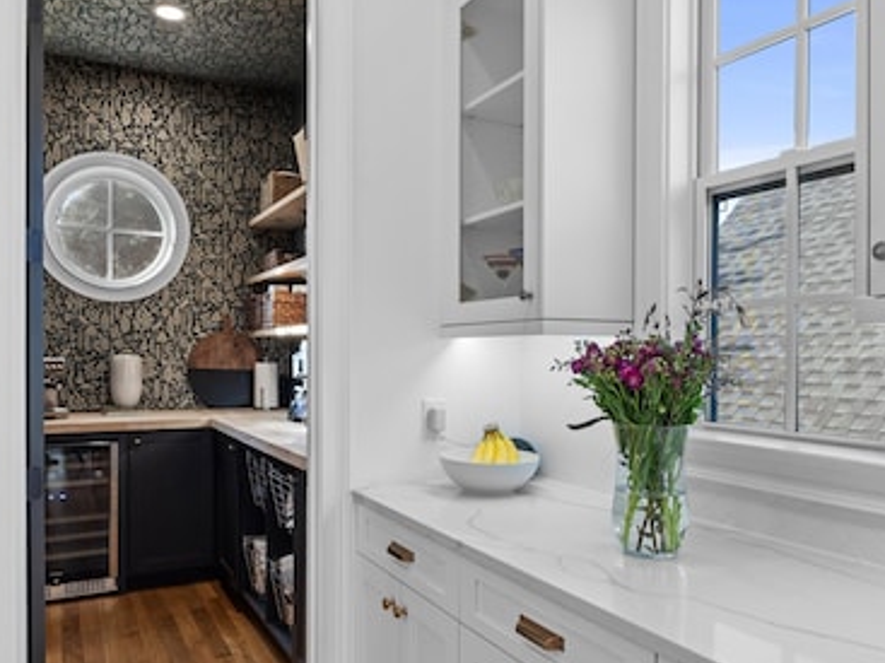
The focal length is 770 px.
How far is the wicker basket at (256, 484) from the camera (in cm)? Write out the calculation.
Opposite edges: (252, 452), (260, 510)
Real size ≈ 25.6 cm
Size in the image = √((260 - 252)² + (510 - 452)²) = 59 px
Distance = focal length · real size / size in the image = 770 · 25.6 / 59 = 334.1 cm
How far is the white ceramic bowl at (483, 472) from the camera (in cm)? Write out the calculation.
Opposite edges: (440, 466), (538, 470)
Real size ≈ 26.9 cm
Size in the image = √((538 - 440)² + (470 - 466)²) = 98 px
Distance = focal length · real size / size in the image = 770 · 26.9 / 98 = 211.4 cm
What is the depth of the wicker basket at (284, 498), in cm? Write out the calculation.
Opposite edges: (281, 466), (288, 530)
Real size ≈ 24.8 cm
Size in the image = √((288 - 281)² + (530 - 466)²) = 64 px
Distance = focal length · real size / size in the image = 770 · 24.8 / 64 = 298.4 cm
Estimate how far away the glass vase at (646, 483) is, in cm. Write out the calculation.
Opposite edges: (650, 426), (650, 558)
Real size ≈ 25.9 cm
Size in the image = 558 - 426 = 132 px
Distance = focal length · real size / size in the image = 770 · 25.9 / 132 = 151.1 cm
